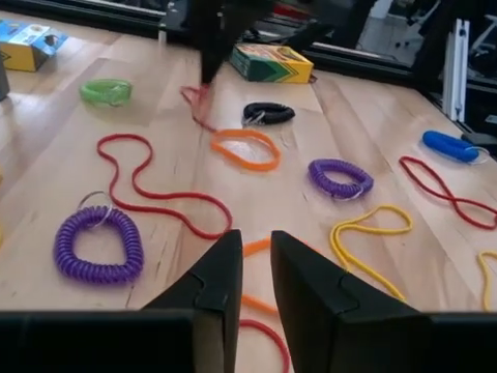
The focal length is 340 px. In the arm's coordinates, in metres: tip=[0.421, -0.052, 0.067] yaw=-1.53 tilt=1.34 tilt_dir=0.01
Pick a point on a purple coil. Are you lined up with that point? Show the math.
Purple coil: pixel (81, 269)
Spot straight below the gripper: (226, 365)
Error right in the image ≈ -0.075 m
Error up in the image ≈ 0.036 m
Image right, in the arm's axes = (cos(yaw), sin(yaw)) = (cos(-1.53), sin(-1.53)) = (0.041, -0.999)
Image up, in the arm's axes = (-sin(yaw), cos(yaw)) = (0.999, 0.041)
Move = error right * image right + error up * image up = -0.075 * (0.041, -0.999) + 0.036 * (0.999, 0.041) = (0.033, 0.076) m
Target = tip + move = (0.421, -0.052) + (0.033, 0.076) = (0.454, 0.024) m
Length of the move = sqrt(0.033^2 + 0.076^2) = 0.083 m
Lined up (within 0.02 m)? 0.083 >= 0.02, so no
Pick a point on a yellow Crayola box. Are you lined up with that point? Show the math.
Yellow Crayola box: pixel (264, 62)
Spot straight below the gripper: (226, 365)
Error right in the image ≈ 0.039 m
Error up in the image ≈ 0.365 m
Image right, in the arm's axes = (cos(yaw), sin(yaw)) = (cos(-1.53), sin(-1.53)) = (0.041, -0.999)
Image up, in the arm's axes = (-sin(yaw), cos(yaw)) = (0.999, 0.041)
Move = error right * image right + error up * image up = 0.039 * (0.041, -0.999) + 0.365 * (0.999, 0.041) = (0.366, -0.024) m
Target = tip + move = (0.421, -0.052) + (0.366, -0.024) = (0.787, -0.076) m
Length of the move = sqrt(0.366^2 + (-0.024)^2) = 0.367 m
Lined up (within 0.02 m)? 0.367 >= 0.02, so no
